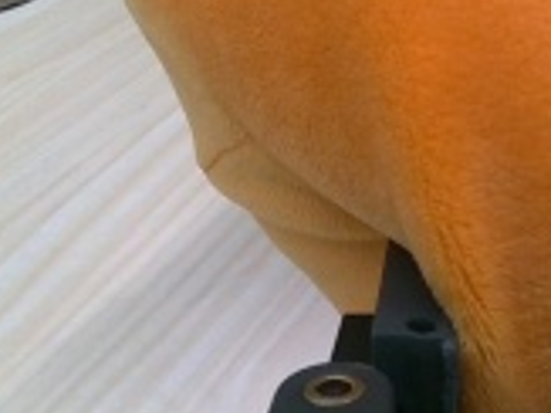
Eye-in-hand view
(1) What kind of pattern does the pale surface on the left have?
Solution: It has soft, slanting streaks that look like wood grain.
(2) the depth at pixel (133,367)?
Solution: around 194mm
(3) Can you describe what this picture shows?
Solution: A fuzzy orange and tan object, which looks like a plush toy, fills much of a close-up view over a pale streaked surface, with dark gripper parts at the bottom.
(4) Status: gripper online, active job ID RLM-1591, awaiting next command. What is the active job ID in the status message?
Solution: The active job ID is RLM-1591.
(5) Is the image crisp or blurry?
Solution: It is rather blurry, with soft edges and little fine detail.
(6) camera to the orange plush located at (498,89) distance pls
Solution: around 68mm
